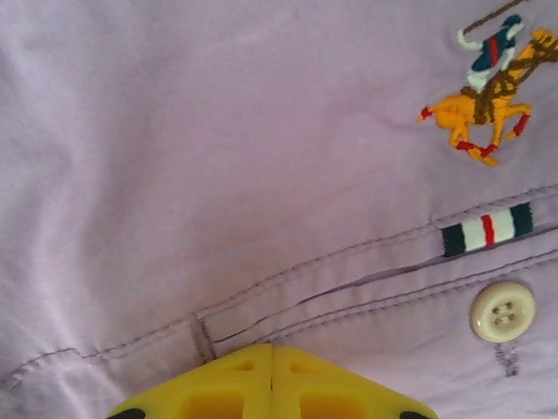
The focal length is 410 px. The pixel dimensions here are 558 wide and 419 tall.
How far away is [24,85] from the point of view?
3.11 inches

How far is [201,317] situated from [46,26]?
68 mm

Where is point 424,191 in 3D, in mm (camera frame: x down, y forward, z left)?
(-4, 99, -35)

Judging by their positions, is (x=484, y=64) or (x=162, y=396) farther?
(x=484, y=64)

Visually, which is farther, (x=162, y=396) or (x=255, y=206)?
(x=255, y=206)

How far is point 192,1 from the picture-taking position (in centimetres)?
8.1

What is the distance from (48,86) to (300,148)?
0.052m

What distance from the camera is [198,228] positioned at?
0.092 metres

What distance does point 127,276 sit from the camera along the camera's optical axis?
0.090 metres

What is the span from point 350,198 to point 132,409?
0.204 feet

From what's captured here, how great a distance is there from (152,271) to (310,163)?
0.043 metres

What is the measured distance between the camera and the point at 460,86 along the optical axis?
3.70 inches

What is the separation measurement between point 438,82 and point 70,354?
0.337 feet

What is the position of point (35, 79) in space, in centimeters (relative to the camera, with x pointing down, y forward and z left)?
(-2.5, 7.9, 4.8)

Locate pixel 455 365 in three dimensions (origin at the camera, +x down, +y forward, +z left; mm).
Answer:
(41, 109, -47)

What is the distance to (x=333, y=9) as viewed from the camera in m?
0.086

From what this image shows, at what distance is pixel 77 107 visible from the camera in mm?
82

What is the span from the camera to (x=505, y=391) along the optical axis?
113 mm

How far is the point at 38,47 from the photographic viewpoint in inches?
3.08
